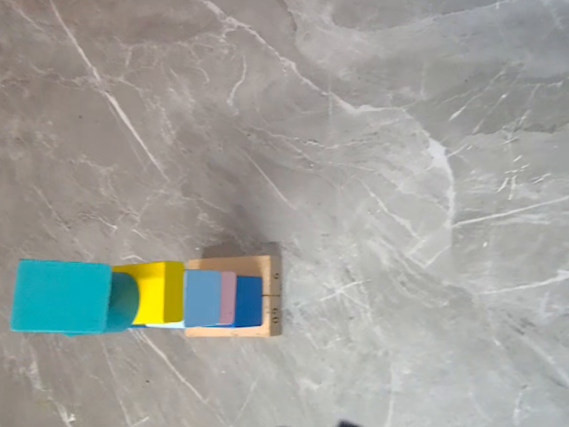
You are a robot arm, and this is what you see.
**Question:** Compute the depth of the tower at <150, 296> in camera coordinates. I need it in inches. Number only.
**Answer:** 10.8

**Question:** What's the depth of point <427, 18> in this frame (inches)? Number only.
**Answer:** 12.5

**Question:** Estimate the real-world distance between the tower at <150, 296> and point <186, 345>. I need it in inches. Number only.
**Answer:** 5.1

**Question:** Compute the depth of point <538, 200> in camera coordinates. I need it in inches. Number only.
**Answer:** 10.6

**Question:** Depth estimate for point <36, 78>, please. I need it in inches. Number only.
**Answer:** 22.3

